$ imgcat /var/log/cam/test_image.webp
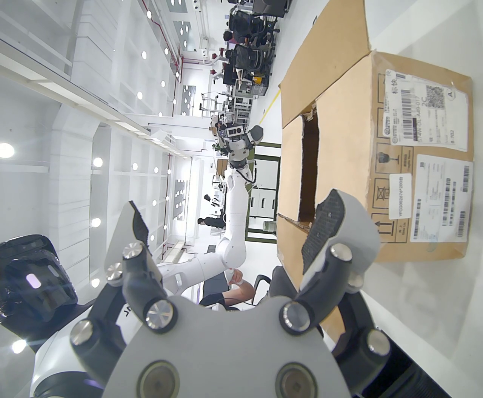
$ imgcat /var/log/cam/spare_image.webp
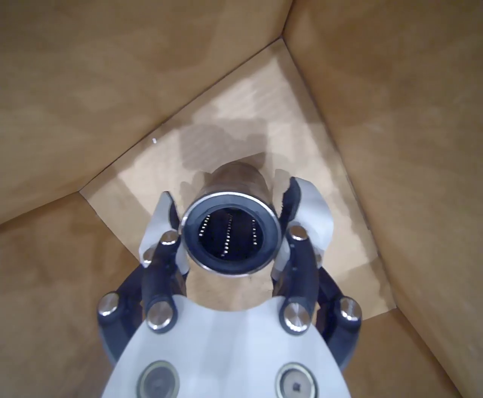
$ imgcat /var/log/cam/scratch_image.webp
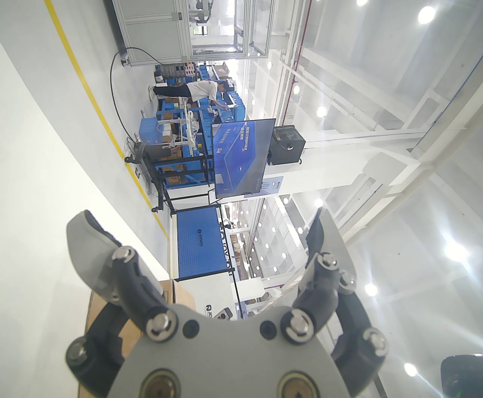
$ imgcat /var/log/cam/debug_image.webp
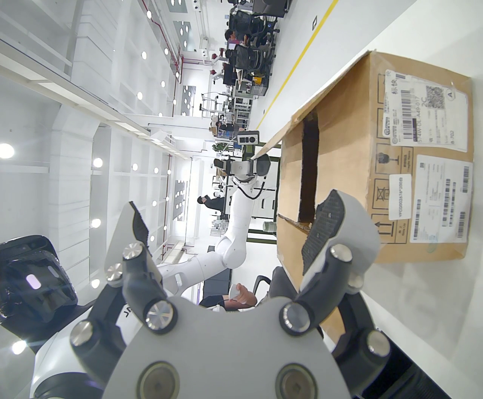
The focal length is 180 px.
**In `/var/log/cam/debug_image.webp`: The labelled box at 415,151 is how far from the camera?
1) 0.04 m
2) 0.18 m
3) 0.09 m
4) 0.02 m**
2) 0.18 m

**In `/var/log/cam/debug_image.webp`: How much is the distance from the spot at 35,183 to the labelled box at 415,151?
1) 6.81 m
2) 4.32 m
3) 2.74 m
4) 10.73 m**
2) 4.32 m

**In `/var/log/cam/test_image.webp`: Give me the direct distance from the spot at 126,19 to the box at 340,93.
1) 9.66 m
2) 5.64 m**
2) 5.64 m

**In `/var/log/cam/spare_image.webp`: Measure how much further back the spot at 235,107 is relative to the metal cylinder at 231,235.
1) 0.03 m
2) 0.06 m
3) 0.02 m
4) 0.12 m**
1) 0.03 m

